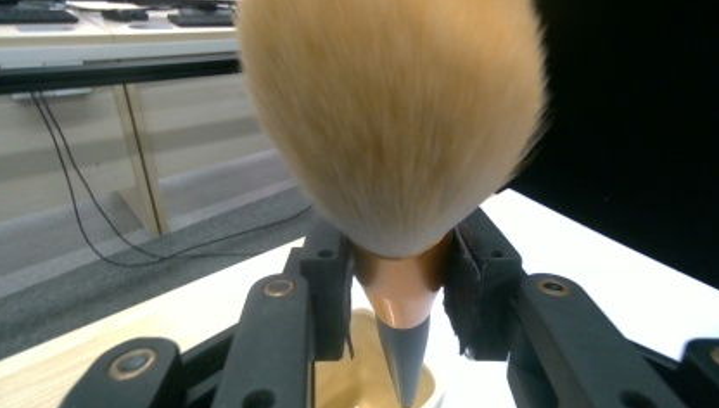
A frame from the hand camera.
Between point [377, 161] and point [78, 313], what's closest to the camera?
That would be point [377, 161].
dist point [116, 232] to point [80, 114]?
Roughly 427 mm.
What's the distance from my viewpoint to point [666, 89]?
It's roughly 767 mm from the lens.
how far away is the large brush located at [391, 118] from the camera in this shot
Around 57 mm.
What distance separates point [208, 87] from the camera?
Roughly 1296 mm from the viewpoint.
